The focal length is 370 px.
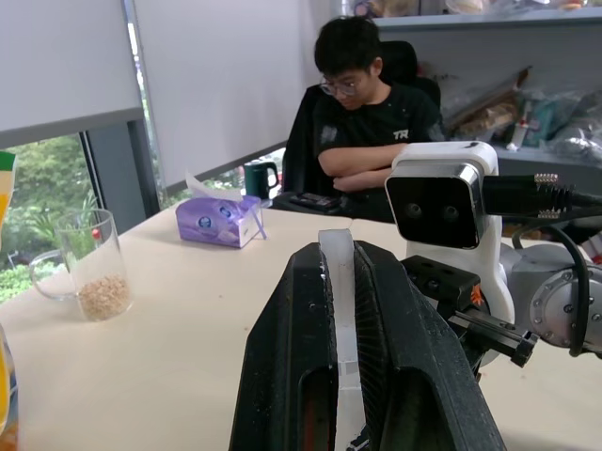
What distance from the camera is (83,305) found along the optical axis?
1.450 feet

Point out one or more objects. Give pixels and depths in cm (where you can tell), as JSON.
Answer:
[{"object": "person", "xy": [366, 122], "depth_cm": 104.0}, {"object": "white plunger", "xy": [338, 302]}]

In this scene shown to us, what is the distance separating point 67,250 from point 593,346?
499 millimetres

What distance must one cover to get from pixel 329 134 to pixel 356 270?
1.03m

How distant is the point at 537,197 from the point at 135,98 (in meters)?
0.92

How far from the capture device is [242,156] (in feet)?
4.00

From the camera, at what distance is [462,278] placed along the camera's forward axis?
174 mm

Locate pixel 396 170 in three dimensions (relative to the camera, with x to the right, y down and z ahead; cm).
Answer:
(4.7, -2.8, 18.4)

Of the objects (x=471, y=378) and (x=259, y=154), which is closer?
(x=471, y=378)

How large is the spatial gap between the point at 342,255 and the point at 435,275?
0.10 metres

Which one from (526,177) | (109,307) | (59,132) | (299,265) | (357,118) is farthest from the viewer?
(357,118)

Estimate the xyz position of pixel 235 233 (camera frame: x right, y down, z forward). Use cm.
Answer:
(-10.4, 0.9, 59.0)

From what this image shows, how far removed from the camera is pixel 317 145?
110.1 cm

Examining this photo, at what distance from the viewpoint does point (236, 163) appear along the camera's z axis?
3.951 ft

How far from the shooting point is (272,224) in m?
0.69

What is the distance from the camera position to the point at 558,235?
0.22m

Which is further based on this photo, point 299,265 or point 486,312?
point 486,312

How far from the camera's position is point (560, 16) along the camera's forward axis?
1.12 m
